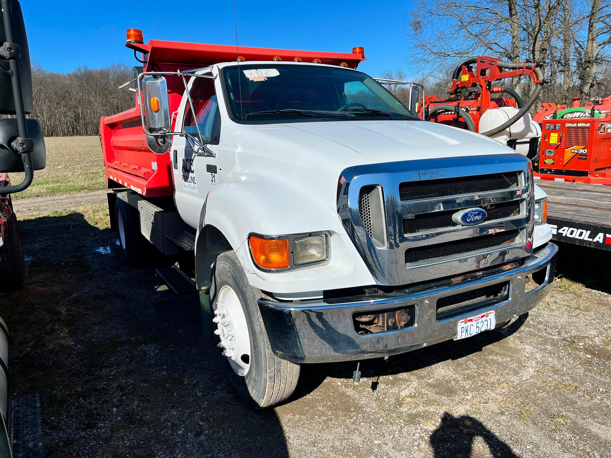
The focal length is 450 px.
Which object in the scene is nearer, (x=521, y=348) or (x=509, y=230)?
(x=509, y=230)

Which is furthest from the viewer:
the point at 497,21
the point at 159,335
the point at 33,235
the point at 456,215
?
the point at 497,21

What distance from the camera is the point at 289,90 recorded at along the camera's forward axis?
378 centimetres

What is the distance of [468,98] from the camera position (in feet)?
36.7

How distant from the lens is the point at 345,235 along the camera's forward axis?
247 cm

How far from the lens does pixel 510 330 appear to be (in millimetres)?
4223

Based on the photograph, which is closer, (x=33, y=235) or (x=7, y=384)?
(x=7, y=384)

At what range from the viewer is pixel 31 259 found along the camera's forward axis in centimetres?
701

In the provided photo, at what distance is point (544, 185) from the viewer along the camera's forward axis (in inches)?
255

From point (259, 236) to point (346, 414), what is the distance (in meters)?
1.43

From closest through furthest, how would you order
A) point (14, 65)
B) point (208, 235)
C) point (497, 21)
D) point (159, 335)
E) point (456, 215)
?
point (14, 65), point (456, 215), point (208, 235), point (159, 335), point (497, 21)

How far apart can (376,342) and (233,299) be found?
106cm

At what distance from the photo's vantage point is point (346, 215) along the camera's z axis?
244cm

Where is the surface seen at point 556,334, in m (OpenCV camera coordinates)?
(2.28, 0.96, 4.11)

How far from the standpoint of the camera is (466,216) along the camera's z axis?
2.63 m

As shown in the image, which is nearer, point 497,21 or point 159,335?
point 159,335

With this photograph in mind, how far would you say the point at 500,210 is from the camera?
2824 mm

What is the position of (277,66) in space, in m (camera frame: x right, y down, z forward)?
(-0.25, -1.43, 3.98)

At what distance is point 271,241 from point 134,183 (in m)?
4.05

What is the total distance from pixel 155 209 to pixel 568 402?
438 cm

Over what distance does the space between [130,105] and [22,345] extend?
5.55 m

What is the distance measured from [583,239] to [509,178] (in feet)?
6.09

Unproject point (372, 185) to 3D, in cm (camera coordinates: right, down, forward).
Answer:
(36, -24, 243)
